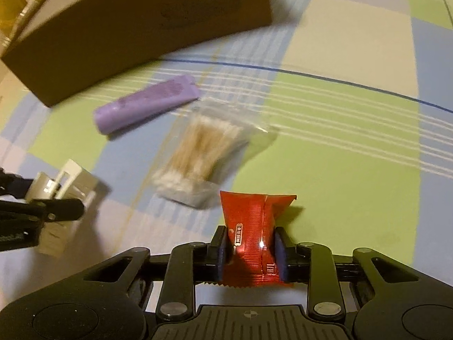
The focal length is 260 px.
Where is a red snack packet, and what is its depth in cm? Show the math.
Pixel: (250, 214)
Opposite edges: (252, 286), (258, 194)
Size in the image = √((258 − 252)² + (286 − 194)²) = 92 px
True size ≈ 4.9 cm
Depth = focal length × true size / size in the image = 260 × 4.9 / 92 = 13.8 cm
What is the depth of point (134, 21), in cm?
23.6
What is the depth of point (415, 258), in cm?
15.8
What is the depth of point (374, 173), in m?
0.193
